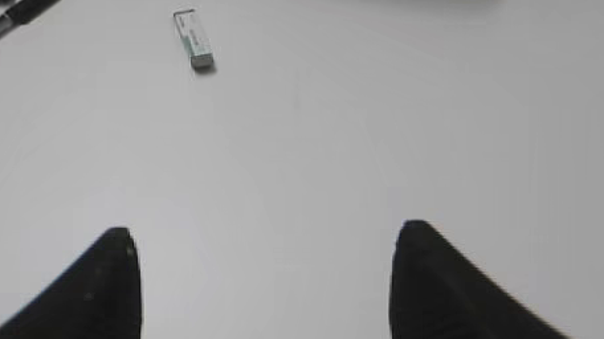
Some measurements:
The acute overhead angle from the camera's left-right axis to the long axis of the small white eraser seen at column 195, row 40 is 68 deg.
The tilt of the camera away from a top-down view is 34 deg.
